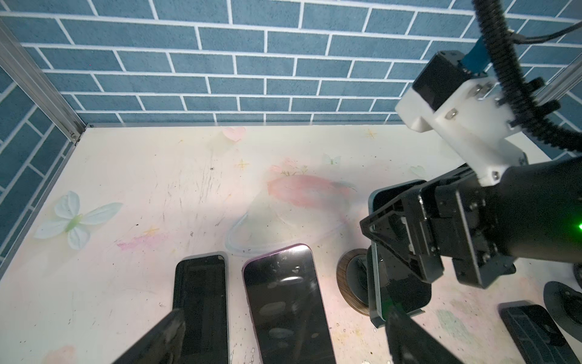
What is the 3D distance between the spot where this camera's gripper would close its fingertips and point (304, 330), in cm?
12.7

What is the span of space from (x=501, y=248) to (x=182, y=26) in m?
0.500

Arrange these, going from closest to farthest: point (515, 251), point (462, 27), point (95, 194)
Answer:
point (515, 251) → point (95, 194) → point (462, 27)

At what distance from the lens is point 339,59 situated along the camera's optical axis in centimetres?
43.4

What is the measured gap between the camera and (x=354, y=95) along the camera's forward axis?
19.89 inches

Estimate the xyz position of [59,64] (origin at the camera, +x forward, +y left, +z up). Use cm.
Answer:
(39.1, 42.6, 24.2)

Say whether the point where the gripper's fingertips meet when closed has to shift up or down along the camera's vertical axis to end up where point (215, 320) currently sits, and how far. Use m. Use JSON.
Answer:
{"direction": "down", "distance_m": 0.101}

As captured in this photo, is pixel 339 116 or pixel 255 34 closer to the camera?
pixel 255 34

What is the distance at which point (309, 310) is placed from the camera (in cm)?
20.1

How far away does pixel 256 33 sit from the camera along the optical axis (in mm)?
383

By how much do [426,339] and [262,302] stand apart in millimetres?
144

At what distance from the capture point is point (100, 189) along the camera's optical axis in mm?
376

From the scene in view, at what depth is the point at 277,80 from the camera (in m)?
0.458

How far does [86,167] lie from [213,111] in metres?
0.274

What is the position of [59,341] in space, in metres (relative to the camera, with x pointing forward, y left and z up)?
(0.255, 0.282, -0.166)

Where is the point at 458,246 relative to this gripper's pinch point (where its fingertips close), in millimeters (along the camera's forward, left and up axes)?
(29, -107, 24)

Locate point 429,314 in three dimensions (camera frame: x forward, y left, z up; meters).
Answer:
(0.303, -0.218, -0.160)

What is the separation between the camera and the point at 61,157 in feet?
1.501

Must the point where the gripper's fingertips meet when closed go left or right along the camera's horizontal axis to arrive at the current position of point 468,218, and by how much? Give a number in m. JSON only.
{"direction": "right", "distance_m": 0.109}

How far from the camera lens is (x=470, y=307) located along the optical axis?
1.027 ft

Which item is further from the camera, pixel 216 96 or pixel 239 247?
pixel 216 96

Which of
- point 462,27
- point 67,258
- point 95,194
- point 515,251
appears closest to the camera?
point 515,251

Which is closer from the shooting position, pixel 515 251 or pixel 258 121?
pixel 515 251

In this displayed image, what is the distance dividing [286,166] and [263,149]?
0.068m

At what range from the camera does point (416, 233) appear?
0.137 meters

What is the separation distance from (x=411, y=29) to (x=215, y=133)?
1.482 feet

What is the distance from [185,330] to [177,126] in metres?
0.422
